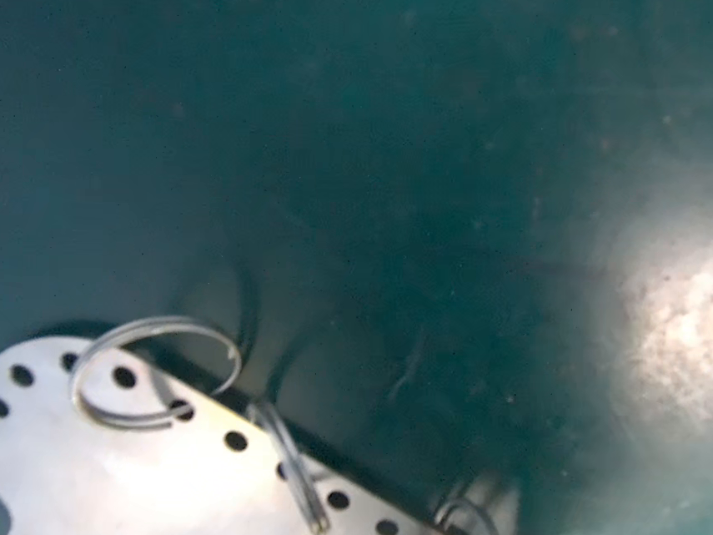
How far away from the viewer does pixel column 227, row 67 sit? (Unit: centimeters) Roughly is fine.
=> 8 centimeters
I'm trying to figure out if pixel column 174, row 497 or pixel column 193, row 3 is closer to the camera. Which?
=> pixel column 193, row 3
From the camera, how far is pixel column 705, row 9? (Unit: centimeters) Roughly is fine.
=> 6 centimeters
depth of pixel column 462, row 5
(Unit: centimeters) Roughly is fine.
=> 7 centimeters
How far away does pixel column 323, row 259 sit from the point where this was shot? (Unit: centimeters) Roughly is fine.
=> 9 centimeters
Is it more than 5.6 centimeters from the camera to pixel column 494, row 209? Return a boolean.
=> true
